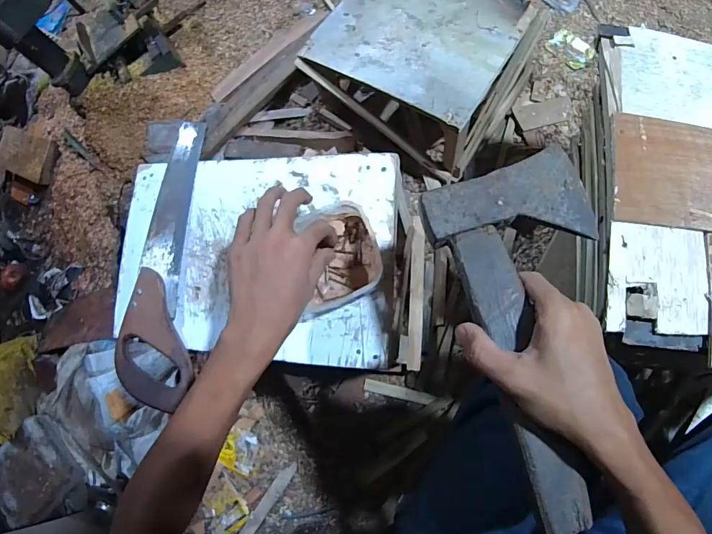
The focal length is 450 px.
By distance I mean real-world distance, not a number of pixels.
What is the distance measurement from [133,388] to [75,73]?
0.831 meters

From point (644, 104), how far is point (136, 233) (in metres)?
0.612

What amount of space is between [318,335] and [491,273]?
0.681 feet

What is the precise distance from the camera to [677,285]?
1.076 feet

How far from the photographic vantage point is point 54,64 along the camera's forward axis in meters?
0.764

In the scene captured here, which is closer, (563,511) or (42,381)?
(563,511)

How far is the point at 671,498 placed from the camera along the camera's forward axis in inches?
8.73

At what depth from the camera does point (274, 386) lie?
77.8 centimetres

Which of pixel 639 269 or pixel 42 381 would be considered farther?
pixel 42 381

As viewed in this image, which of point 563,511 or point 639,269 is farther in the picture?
point 639,269

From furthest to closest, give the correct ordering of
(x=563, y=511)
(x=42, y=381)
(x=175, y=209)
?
(x=42, y=381) > (x=175, y=209) > (x=563, y=511)

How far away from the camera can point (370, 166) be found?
0.469 meters

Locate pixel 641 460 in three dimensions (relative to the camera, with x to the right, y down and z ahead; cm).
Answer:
(18.4, 13.0, 22.6)

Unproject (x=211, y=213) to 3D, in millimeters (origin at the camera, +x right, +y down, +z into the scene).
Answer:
(-170, -61, 498)

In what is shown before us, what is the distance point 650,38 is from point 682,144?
6.34 inches

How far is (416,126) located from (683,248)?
55.3 centimetres

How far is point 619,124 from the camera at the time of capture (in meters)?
0.382

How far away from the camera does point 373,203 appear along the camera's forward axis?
46.0 cm

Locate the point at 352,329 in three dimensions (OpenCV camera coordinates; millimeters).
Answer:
(-4, 62, 440)

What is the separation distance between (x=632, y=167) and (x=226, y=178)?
0.445 meters

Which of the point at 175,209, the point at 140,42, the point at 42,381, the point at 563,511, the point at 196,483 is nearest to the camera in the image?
the point at 563,511

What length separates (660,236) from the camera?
1.128 feet

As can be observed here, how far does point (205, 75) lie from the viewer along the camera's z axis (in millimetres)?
957
